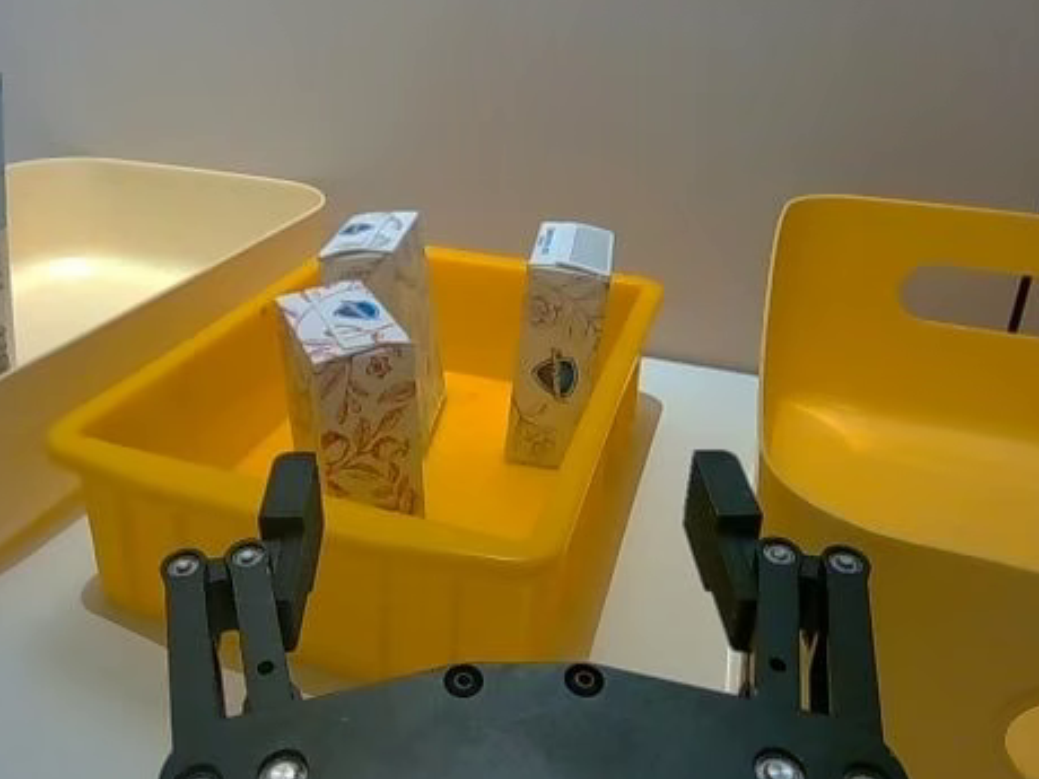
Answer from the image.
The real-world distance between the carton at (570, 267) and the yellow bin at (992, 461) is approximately 24 cm.
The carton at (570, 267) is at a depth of 37 cm.
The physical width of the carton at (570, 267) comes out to 3 cm.
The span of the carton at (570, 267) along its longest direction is 11 cm.
